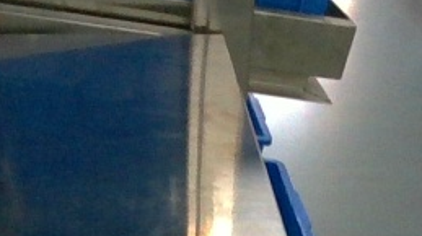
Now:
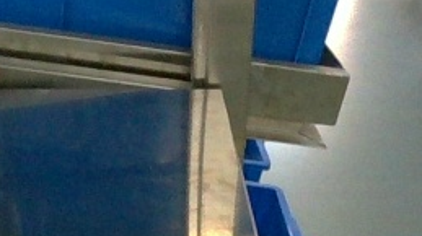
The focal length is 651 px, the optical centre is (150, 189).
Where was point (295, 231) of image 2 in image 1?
[297, 203]
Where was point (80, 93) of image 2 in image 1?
[76, 38]
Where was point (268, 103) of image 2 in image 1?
[271, 54]
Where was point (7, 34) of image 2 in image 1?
out of view
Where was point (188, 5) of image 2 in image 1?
out of view
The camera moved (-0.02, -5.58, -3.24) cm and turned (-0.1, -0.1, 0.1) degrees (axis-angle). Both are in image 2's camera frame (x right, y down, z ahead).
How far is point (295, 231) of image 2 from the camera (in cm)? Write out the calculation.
In image 1: (297, 203)
Lens distortion: small
With the camera's turn undone = (297, 203) rotated by (0.1, 0.1, -0.1) degrees = (298, 202)
Disparity in y = 202 − 231 = -29 px
Pixels from centre = 202 − 189 = 13 px
Depth = (focal length × move down − pixels from centre × move ahead) / disparity = (651 × (-5.58) − 13 × (-3.24)) / (-29) = (-3632.58 − (-42.12)) / (-29) = -3590.46 / (-29) = 123.8 cm
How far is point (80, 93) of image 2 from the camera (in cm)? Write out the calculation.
In image 1: (76, 38)
Lens distortion: small
With the camera's turn undone = (76, 38) rotated by (0.1, 0.1, -0.1) degrees = (77, 37)
Disparity in y = 37 − 93 = -56 px
Pixels from centre = 37 − 189 = -152 px
Depth = (focal length × move down − pixels from centre × move ahead) / disparity = (651 × (-5.58) − (-152) × (-3.24)) / (-56) = (-3632.58 − 492.48) / (-56) = -4125.06 / (-56) = 73.7 cm
